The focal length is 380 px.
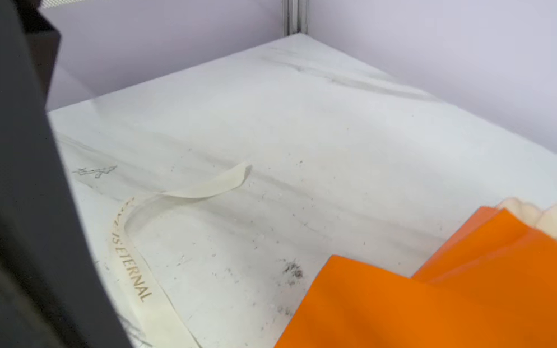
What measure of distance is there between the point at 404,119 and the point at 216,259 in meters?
0.29

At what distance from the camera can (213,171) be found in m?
0.40

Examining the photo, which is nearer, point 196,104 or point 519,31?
point 519,31

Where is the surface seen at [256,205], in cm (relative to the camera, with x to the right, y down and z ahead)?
(-2.2, 3.0, 35.9)

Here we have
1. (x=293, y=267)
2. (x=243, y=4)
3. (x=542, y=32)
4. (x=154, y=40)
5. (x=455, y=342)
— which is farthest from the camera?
(x=243, y=4)

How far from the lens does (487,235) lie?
9.71 inches

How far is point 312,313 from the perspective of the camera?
8.69 inches

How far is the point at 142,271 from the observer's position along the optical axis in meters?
0.30

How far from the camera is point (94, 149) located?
44.3cm

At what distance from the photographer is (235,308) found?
27.2cm

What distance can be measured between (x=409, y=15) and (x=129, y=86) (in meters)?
0.41

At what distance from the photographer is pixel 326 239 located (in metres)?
0.32

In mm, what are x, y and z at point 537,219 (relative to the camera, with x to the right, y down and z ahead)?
(175, 30, 265)

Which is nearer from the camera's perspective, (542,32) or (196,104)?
(542,32)

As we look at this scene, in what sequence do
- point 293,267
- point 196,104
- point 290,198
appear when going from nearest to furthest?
point 293,267, point 290,198, point 196,104

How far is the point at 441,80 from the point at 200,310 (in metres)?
0.42

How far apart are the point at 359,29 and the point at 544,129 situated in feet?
0.97

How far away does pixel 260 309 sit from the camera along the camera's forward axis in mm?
271

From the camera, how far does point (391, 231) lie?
12.97 inches

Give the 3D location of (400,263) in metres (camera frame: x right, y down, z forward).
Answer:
(0.097, 0.068, 0.302)

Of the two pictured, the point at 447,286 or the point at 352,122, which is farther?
the point at 352,122

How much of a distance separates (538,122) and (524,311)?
1.013 feet

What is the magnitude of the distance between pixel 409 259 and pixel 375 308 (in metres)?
0.10
